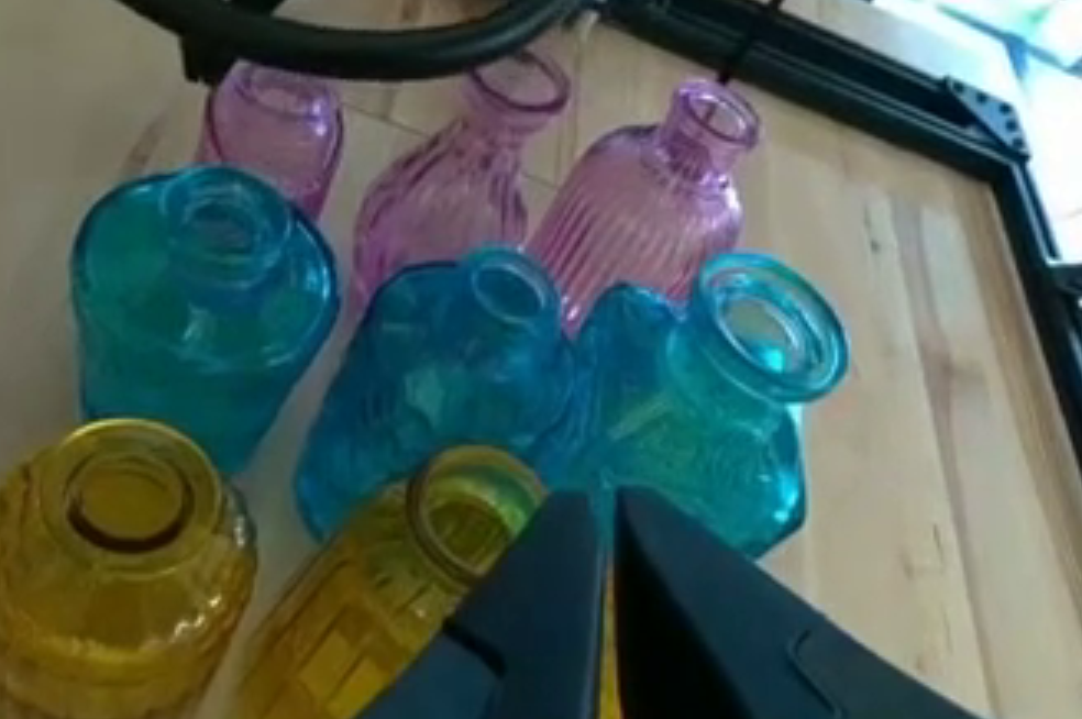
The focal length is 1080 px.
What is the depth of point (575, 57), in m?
0.643
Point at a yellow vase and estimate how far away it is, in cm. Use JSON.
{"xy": [110, 545], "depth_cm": 21.3}
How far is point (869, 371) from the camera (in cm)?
56.5
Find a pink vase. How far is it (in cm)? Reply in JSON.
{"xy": [440, 206], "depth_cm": 35.9}
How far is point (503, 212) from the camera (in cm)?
36.6
